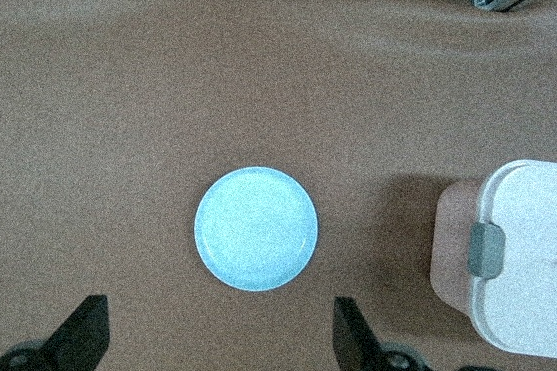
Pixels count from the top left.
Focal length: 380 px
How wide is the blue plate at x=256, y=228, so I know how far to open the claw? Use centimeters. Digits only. 18.7
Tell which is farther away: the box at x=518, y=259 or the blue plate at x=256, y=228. blue plate
